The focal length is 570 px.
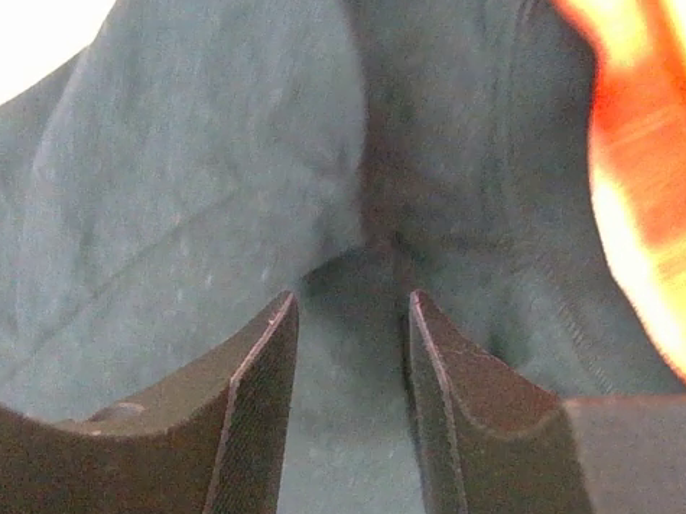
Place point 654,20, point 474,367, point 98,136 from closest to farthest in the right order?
point 474,367 < point 654,20 < point 98,136

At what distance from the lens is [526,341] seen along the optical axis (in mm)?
176

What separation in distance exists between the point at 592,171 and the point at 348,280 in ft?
0.259

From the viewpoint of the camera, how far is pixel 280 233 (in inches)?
6.69

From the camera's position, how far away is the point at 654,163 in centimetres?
15.4

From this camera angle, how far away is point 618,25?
145mm

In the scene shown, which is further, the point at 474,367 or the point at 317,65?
the point at 317,65

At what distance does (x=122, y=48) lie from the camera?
16.4cm

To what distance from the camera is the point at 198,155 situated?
16.9 cm

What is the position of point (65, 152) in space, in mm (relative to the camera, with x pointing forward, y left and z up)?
(176, 85, 32)

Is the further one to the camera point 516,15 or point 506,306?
point 506,306

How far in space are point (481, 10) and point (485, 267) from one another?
73mm

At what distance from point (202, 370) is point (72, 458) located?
0.051 meters

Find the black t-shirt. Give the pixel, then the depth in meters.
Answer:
(226, 127), 0.165 meters

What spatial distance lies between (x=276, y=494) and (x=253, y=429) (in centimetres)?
3.0

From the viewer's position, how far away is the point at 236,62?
0.159 m

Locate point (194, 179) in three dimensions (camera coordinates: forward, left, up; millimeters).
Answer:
(171, 44, 23)

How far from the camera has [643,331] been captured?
0.560 ft
